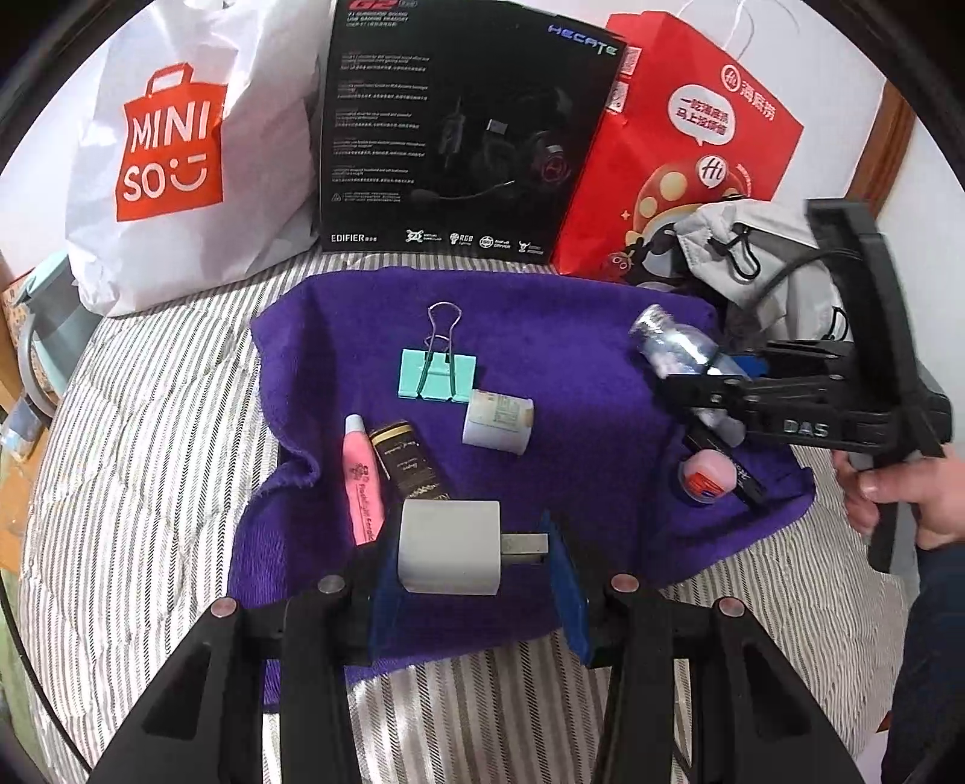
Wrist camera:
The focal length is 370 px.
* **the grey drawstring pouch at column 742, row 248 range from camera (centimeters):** 22.4
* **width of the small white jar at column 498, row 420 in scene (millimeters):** 33
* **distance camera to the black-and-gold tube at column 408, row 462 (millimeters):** 175
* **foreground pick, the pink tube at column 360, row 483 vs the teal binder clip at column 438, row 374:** pink tube
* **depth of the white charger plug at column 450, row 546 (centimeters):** 9.6
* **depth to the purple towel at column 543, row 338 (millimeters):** 259
